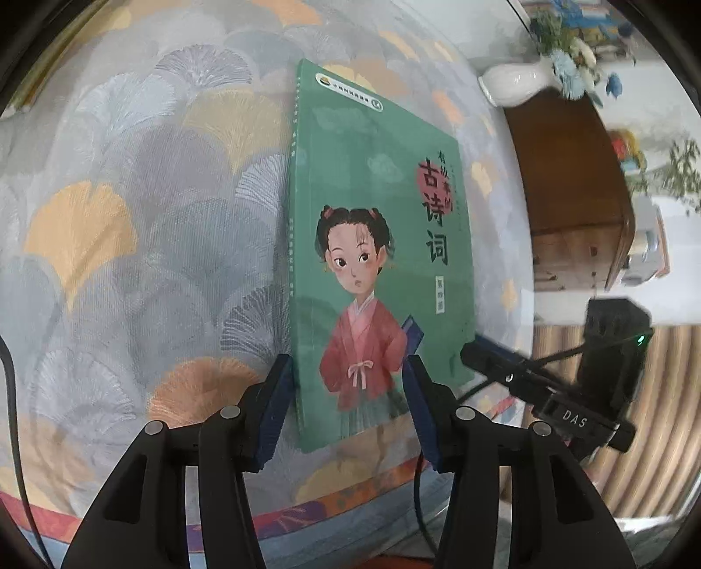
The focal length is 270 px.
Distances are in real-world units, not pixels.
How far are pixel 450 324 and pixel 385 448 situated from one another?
0.11 metres

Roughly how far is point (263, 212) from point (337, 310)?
61mm

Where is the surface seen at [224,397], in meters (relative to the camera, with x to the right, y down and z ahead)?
(-0.056, 0.048, 0.107)

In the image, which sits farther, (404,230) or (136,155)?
(404,230)

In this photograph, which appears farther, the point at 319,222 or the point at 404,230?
the point at 404,230

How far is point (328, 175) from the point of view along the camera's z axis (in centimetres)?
13.4

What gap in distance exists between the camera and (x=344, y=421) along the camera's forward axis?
136mm

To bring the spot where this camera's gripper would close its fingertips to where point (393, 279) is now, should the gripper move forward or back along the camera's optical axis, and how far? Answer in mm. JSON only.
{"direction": "forward", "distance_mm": 30}

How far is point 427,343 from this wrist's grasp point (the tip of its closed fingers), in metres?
0.07

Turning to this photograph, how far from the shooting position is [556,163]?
0.38 meters

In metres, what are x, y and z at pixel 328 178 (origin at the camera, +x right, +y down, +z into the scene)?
(-0.010, -0.060, 0.134)

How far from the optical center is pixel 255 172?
0.12m

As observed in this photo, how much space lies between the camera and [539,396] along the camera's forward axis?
156 mm

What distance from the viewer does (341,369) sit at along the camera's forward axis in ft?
0.45

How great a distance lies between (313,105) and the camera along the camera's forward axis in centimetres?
12.9

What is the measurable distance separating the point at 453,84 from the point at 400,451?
1.409ft

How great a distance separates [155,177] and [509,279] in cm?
37.7

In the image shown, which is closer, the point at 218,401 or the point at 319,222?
the point at 218,401

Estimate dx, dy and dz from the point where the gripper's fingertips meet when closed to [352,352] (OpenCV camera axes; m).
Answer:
(0.003, -0.003, 0.009)

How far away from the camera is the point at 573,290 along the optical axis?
117.0 cm

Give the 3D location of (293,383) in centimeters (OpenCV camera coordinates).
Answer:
(-2.5, 4.3, 11.9)

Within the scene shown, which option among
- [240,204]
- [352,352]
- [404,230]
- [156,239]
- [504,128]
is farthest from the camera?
[504,128]

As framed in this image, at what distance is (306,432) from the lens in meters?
0.12

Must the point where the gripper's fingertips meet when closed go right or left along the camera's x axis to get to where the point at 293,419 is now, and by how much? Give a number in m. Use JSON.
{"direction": "left", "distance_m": 0.028}

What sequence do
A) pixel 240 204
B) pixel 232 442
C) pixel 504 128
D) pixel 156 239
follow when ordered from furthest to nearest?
pixel 504 128, pixel 240 204, pixel 156 239, pixel 232 442

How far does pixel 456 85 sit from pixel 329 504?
48.9 cm

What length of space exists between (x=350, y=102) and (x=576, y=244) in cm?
59.8
